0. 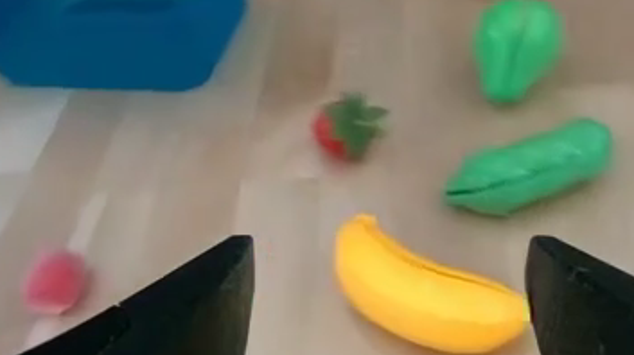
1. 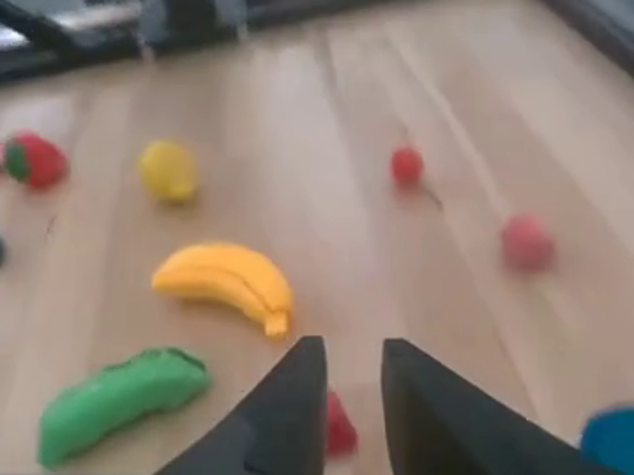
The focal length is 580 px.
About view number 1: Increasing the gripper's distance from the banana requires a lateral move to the right.
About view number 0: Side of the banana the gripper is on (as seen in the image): left
